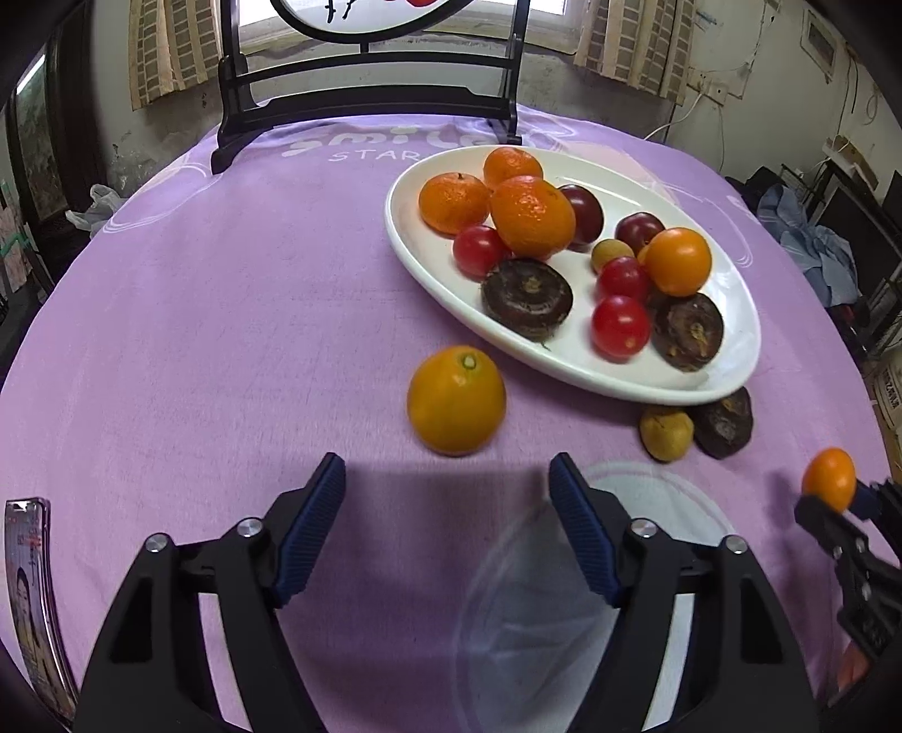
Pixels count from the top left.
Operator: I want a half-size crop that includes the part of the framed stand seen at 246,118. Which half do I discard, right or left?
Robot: right
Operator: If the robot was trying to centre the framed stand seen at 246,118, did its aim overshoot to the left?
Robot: no
